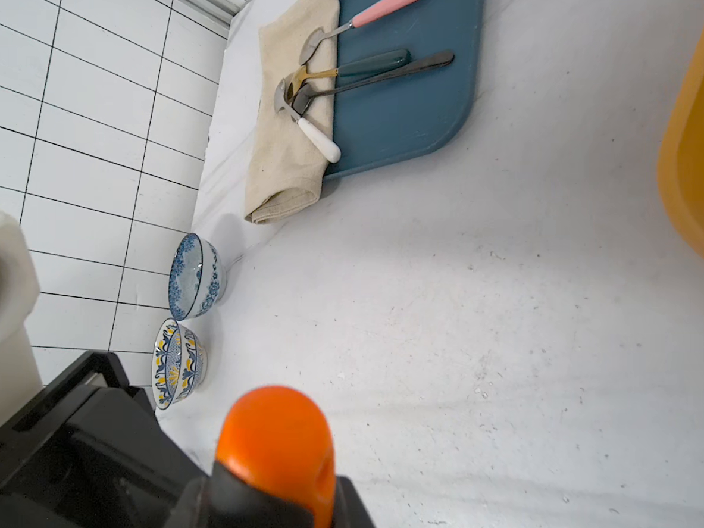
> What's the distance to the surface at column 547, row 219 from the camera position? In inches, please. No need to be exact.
11 inches.
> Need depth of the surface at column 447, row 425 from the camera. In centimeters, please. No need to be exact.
29 centimeters.
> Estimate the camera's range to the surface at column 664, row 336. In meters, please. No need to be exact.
0.23 meters.
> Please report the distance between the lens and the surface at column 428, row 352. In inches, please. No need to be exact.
12 inches.
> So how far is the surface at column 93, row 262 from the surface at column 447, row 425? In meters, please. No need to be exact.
0.62 meters.
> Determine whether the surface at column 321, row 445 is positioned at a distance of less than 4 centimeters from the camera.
Nope.
